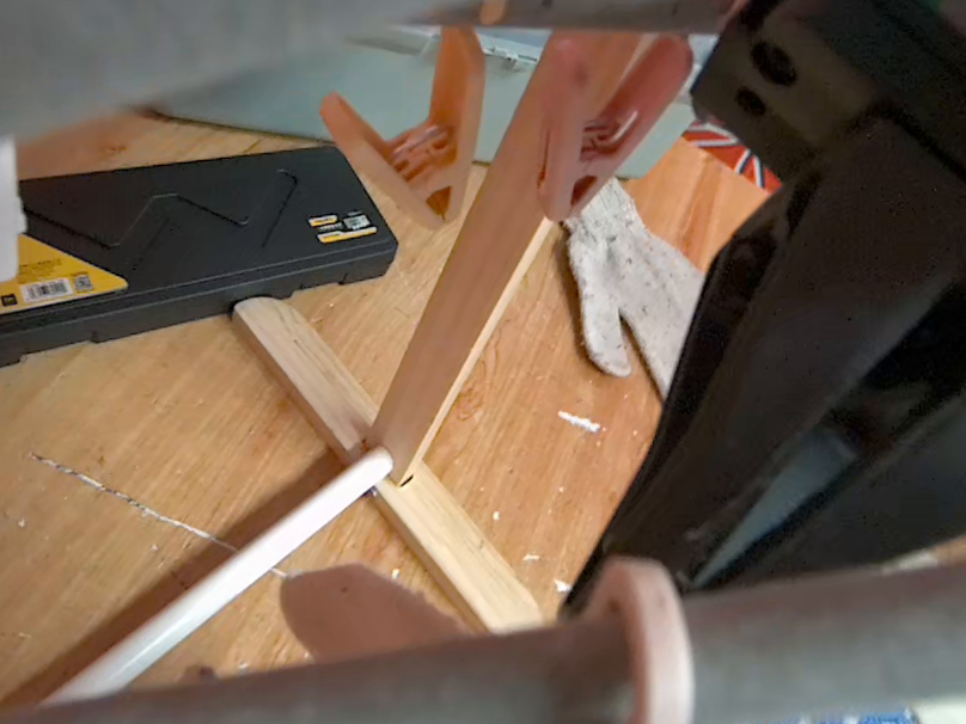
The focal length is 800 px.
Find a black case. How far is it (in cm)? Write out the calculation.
Pixel: (148, 246)
Opposite edges: (127, 168), (165, 327)
Apparent size = √((165 − 127)² + (327 − 168)²) = 163 px
Physical size ≈ 9.1 cm
Distance = focal length × physical size / apparent size = 800 × 9.1 / 163 = 44.7 cm
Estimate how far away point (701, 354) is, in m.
0.119
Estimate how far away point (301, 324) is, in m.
0.439
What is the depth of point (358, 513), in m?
0.396
